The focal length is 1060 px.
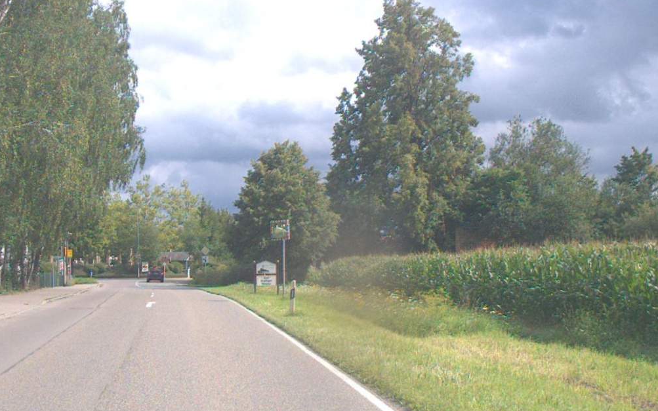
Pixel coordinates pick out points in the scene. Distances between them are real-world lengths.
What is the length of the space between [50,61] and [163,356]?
23979mm

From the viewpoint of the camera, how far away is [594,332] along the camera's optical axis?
2132cm

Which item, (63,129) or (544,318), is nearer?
(544,318)

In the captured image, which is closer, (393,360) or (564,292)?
(393,360)

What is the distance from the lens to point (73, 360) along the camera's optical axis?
1557cm

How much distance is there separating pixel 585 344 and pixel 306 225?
55654 millimetres

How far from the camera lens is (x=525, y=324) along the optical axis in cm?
2623

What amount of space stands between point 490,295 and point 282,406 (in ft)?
67.8

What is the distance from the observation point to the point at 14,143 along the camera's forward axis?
37.4 m

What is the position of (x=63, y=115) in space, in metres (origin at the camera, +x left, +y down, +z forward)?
(9.46, -3.10, 37.30)

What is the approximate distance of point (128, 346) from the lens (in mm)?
18198

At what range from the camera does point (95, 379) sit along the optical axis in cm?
1314

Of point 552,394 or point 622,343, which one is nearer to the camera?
point 552,394

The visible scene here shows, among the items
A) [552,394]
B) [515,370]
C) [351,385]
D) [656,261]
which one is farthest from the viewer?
[656,261]

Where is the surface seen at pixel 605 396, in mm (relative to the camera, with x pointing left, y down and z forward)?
(-3210, 2132, 12558)

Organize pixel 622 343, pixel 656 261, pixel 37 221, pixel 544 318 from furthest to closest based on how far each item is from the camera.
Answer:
pixel 37 221, pixel 544 318, pixel 656 261, pixel 622 343

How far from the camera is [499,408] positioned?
404 inches

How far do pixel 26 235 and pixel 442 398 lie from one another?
137 ft

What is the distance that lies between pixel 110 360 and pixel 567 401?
24.2 ft

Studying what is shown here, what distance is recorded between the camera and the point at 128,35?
65.7 m

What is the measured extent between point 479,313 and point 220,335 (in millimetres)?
8917

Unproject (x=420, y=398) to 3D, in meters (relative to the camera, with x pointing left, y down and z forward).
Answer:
(-0.96, 1.95, 11.27)

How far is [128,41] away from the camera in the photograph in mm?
65972
